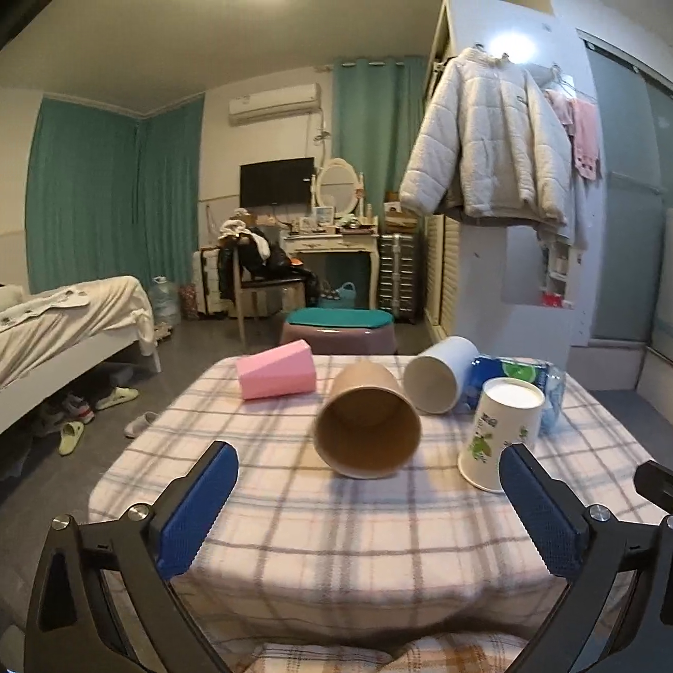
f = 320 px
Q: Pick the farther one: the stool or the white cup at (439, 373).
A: The stool.
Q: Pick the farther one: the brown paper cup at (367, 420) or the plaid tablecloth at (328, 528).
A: The brown paper cup.
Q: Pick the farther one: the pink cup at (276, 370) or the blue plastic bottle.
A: The pink cup.
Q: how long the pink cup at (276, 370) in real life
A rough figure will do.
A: Around 10 cm.
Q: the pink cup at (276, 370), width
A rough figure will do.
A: Around 6 cm.
